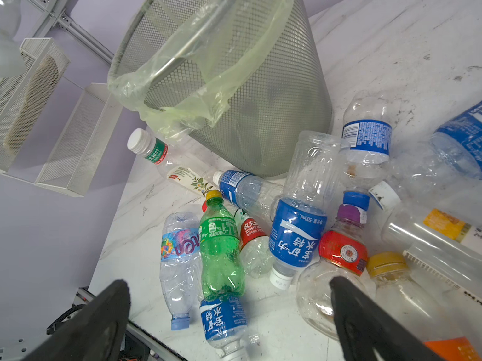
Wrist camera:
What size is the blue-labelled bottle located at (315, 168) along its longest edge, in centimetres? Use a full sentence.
Based on the photo, the length of the blue-labelled bottle located at (315, 168) is estimated at 20.8 cm.
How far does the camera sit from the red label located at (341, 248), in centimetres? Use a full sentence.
The red label located at (341, 248) sits 25.0 cm from the camera.
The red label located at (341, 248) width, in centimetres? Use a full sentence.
The red label located at (341, 248) has a width of 3.3 cm.
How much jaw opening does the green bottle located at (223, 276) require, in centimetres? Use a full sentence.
The green bottle located at (223, 276) is roughly 6.0 cm across.
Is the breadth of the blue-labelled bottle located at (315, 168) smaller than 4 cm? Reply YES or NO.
NO
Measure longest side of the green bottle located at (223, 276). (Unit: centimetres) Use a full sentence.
At its longest, the green bottle located at (223, 276) measures roughly 15.4 cm.
